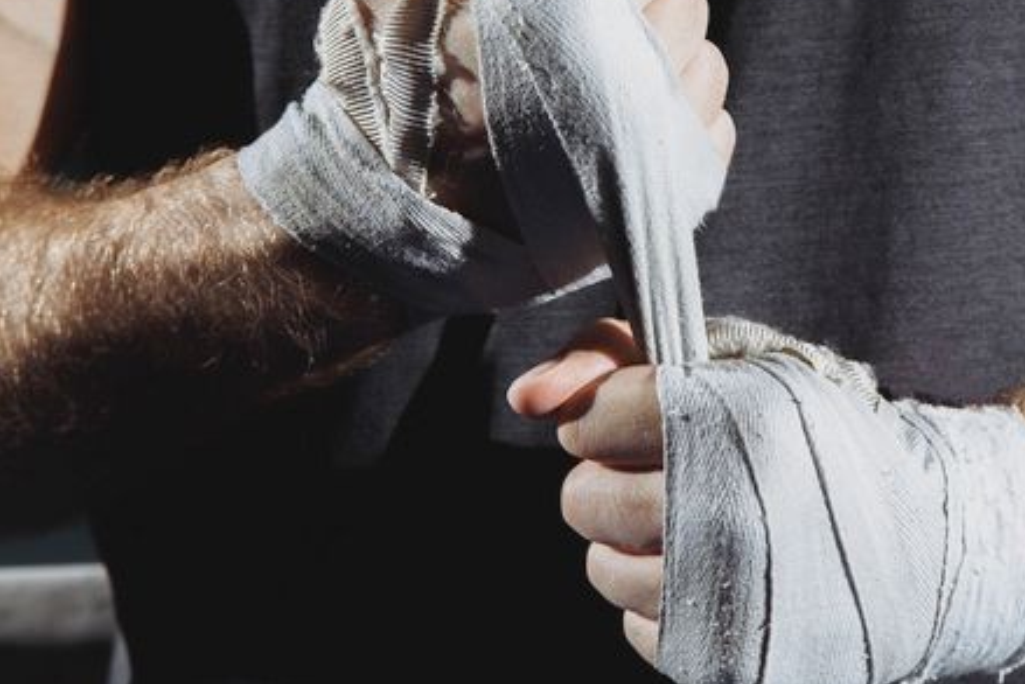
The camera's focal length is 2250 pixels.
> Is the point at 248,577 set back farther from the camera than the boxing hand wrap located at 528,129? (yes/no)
yes
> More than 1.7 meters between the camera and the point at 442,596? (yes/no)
no
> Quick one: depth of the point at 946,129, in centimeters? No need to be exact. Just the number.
78
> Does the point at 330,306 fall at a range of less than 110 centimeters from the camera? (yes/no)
yes
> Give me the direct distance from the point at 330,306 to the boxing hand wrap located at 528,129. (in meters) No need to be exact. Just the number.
0.11
